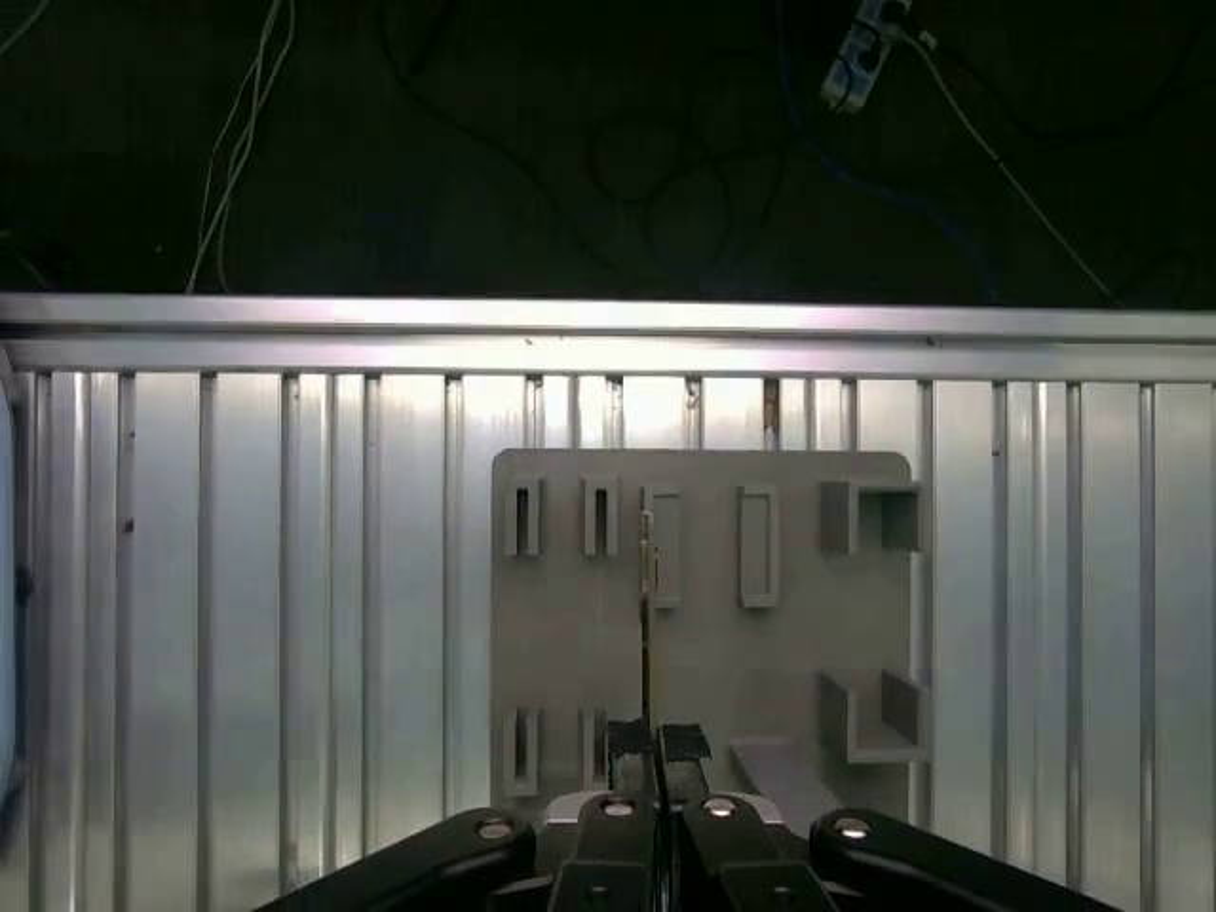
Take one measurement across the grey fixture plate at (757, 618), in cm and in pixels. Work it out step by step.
True size ≈ 20.6 cm
Edges: (493, 630), (909, 634)
Size in pixels = √((909 − 493)² + (634 − 630)²) = 416 px
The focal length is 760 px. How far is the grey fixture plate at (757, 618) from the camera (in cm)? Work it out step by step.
Depth = focal length × true size ÷ size in pixels = 760 × 20.6 ÷ 416 = 37.6 cm
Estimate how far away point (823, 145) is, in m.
1.223
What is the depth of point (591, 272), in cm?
120.2
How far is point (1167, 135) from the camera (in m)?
1.257
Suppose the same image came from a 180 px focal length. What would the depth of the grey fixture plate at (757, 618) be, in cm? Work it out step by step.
Depth = focal length × true size ÷ size in pixels = 180 × 20.6 ÷ 416 = 8.9 cm
